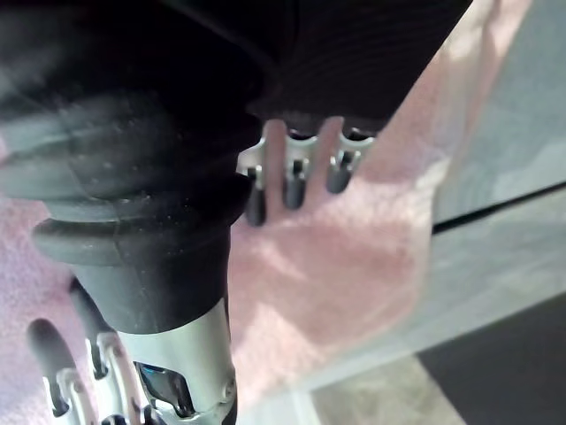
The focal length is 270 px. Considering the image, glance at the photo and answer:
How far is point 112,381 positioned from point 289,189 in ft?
0.437

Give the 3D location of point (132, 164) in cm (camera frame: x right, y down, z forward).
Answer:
(-2.6, -1.1, 4.8)

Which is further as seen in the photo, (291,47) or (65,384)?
(65,384)

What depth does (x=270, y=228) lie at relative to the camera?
17.5 cm

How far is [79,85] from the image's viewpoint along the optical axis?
0.040 meters

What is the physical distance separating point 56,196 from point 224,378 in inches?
3.08

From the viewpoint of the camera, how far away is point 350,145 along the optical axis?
0.127 meters

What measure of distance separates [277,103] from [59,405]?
0.593 feet

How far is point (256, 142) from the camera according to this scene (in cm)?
7.2

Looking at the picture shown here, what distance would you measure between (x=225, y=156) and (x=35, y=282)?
0.143 m

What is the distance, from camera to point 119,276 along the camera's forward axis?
0.061 meters

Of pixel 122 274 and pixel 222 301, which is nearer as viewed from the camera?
pixel 122 274

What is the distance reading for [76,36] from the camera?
3.6cm

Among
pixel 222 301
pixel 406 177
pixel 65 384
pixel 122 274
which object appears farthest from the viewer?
pixel 406 177

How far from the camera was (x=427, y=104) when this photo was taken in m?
0.174

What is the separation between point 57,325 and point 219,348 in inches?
4.47

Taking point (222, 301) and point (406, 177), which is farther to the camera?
point (406, 177)

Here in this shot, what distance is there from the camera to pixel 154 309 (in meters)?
0.069

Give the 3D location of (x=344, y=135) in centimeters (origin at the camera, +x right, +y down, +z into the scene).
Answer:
(3.1, -4.0, 12.1)

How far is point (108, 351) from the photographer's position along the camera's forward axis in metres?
0.133

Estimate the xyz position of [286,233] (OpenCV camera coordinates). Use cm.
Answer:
(0.7, 0.7, 18.1)

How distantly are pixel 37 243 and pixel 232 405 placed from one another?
3.51 inches

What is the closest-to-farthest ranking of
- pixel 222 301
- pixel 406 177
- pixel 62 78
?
pixel 62 78, pixel 222 301, pixel 406 177
